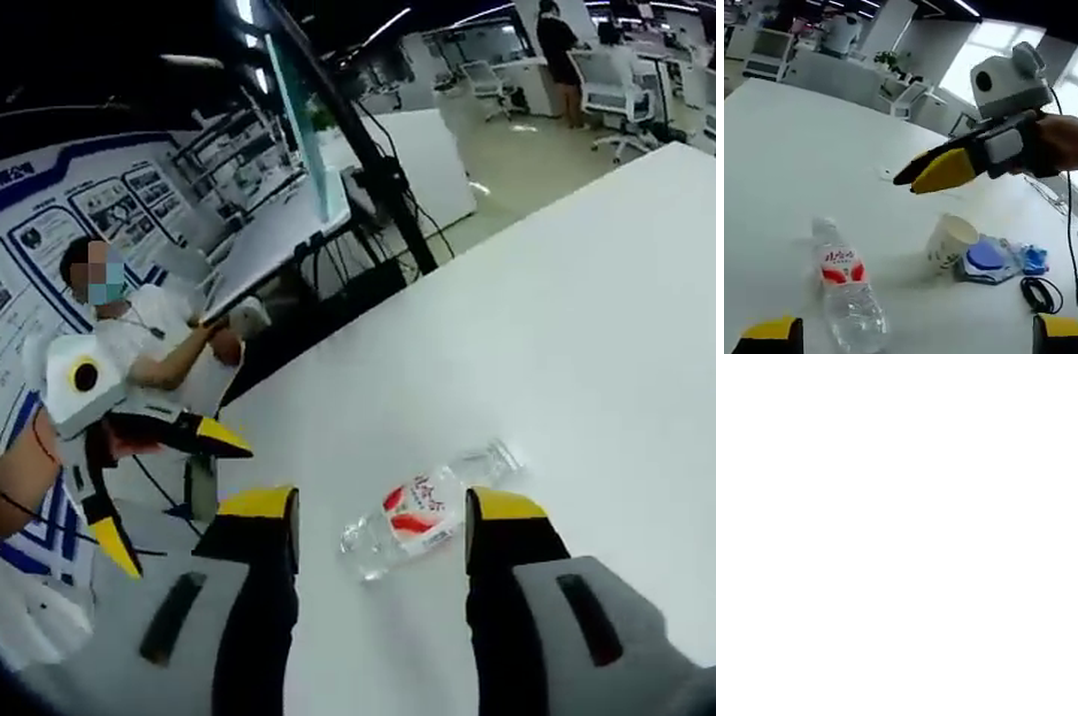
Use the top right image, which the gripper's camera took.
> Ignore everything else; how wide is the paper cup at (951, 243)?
5.8 centimeters
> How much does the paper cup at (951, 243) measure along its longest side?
9.0 centimeters
